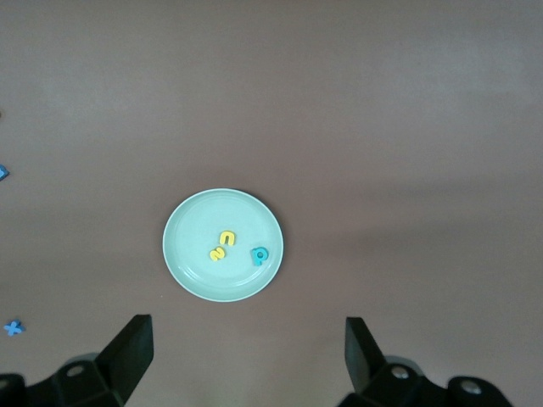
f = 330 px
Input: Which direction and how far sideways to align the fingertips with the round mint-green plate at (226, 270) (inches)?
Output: Approximately 2.6 in to the left.
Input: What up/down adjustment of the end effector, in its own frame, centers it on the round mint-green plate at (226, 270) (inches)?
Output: Move 4.0 in down.
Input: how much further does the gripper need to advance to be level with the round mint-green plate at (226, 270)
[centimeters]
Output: It's 39.8 cm.
